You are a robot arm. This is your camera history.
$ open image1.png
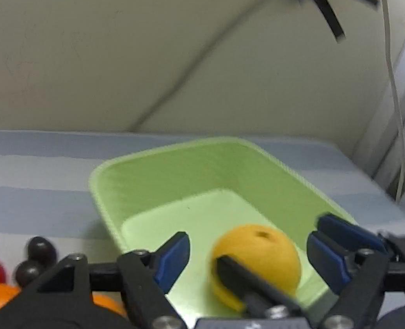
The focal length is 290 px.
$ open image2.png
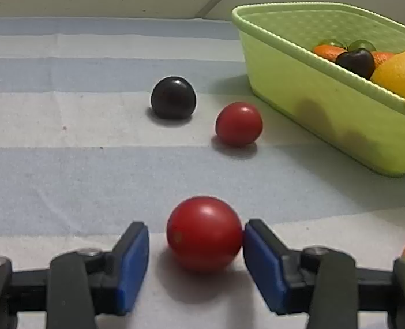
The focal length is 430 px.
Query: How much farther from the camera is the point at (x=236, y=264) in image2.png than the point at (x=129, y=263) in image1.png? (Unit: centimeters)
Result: 8.1
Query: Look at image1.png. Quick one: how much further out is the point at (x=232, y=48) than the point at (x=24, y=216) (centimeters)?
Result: 13.4
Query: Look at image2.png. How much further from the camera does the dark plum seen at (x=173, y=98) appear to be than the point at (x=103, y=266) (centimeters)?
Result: 14.3
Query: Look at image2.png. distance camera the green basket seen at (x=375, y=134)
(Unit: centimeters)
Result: 22.5
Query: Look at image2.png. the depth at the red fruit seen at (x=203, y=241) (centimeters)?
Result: 14.5
